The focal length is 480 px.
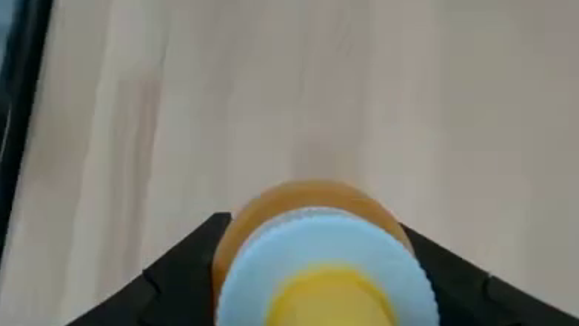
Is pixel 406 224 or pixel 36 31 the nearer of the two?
pixel 406 224

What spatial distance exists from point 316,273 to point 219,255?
0.02m

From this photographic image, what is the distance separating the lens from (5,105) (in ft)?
1.02

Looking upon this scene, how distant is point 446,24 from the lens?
324 mm

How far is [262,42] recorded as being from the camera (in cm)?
33.0

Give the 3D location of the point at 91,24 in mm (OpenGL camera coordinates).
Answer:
(-146, 102, -342)

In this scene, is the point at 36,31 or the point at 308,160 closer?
the point at 308,160

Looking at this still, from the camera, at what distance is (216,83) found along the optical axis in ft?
1.07

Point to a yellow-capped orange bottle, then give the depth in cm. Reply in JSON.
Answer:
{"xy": [323, 298], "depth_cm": 6.2}

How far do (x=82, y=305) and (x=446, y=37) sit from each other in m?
0.29

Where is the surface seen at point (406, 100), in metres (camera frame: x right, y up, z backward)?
(0.075, 0.041, -0.315)

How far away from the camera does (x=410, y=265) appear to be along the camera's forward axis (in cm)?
7.1

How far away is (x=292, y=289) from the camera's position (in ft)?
0.22

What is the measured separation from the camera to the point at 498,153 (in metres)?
0.30

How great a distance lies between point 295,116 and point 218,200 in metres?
0.07

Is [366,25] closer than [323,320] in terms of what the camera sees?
No

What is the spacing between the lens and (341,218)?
0.232ft

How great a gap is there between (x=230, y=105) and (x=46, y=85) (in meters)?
0.14
